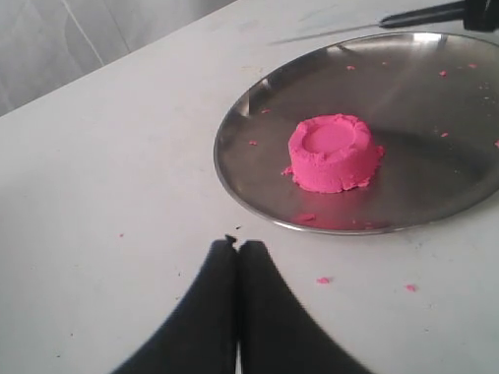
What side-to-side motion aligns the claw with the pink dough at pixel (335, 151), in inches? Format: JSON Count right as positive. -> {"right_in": 2.8}
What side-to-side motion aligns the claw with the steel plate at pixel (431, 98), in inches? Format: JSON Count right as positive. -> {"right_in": 6.5}
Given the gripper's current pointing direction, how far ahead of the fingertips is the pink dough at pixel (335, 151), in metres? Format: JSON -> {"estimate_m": 0.225}
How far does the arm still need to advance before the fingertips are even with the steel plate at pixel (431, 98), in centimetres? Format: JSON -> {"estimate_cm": 29.4}
